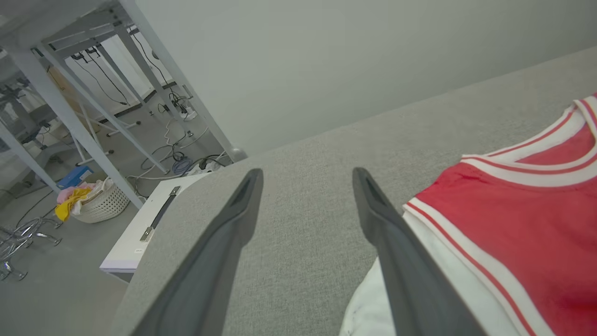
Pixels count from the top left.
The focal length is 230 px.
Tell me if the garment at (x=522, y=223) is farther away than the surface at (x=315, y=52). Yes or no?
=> no
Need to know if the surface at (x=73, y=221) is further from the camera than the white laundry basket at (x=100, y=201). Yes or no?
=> yes
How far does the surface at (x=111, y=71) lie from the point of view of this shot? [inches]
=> About 80.7 in from the camera.
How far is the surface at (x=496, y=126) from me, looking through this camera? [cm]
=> I'd estimate 25.1 cm.
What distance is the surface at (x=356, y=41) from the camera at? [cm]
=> 48.8 cm.
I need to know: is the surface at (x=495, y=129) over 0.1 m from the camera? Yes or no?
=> yes
